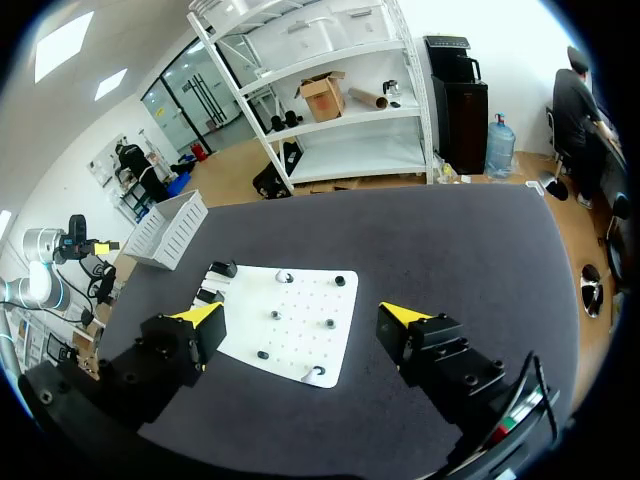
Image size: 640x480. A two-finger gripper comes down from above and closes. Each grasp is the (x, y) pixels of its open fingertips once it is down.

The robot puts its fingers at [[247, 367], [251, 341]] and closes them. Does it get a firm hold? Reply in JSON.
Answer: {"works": false, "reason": "misses"}

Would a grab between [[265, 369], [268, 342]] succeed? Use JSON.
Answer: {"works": true}

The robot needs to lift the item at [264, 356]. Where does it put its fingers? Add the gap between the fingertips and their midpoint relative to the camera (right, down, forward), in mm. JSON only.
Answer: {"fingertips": [[264, 366], [267, 345]], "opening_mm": 32, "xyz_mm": [-56, 164, 246]}

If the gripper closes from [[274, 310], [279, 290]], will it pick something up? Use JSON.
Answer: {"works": false, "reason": "misses"}

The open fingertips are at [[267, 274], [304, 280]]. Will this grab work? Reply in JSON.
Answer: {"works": true}

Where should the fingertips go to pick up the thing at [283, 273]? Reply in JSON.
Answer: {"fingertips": [[268, 274], [303, 279]]}

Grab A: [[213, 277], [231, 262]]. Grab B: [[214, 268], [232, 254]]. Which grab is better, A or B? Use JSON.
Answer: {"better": "A", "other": "slips"}

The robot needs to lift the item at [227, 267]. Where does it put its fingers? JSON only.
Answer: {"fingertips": [[212, 273], [238, 274]]}

